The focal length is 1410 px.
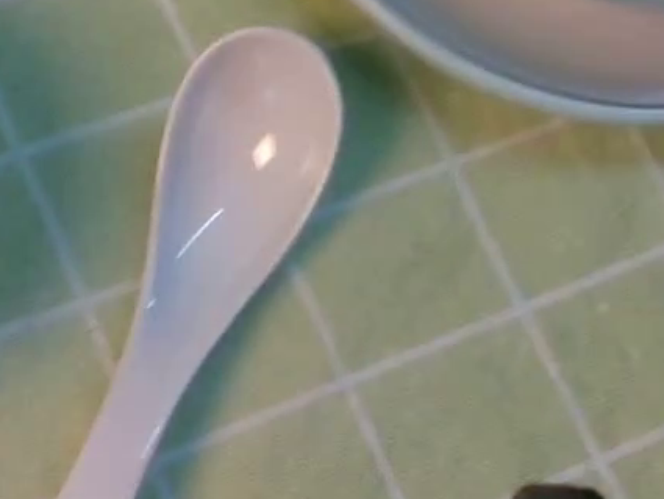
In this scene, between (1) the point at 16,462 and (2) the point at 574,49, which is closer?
(1) the point at 16,462

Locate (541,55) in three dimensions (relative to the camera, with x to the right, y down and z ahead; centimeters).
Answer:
(5.2, -4.8, 34.8)

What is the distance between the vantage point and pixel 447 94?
0.358 meters

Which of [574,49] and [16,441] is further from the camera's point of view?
[574,49]

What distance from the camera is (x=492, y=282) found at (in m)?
0.343

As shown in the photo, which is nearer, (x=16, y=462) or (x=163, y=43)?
(x=16, y=462)

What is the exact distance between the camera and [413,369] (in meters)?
0.333

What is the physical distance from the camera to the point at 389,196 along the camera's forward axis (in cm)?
34.6

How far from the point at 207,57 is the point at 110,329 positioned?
0.067m

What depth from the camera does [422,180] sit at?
34.9 centimetres

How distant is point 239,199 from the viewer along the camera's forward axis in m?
0.333

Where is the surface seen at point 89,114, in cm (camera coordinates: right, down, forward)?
(-5.8, -3.2, 34.1)

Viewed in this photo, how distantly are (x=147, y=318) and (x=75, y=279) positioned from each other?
0.066 feet

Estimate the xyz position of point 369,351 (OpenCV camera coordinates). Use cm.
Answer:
(0.9, 2.4, 33.3)

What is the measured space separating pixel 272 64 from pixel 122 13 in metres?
0.046

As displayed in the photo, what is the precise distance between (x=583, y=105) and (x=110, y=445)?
0.453 feet

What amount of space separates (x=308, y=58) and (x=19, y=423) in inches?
4.12

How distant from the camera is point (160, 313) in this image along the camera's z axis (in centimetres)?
32.3

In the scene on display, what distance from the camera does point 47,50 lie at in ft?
1.130

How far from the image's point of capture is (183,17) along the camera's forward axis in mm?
353

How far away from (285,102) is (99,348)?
0.072 m
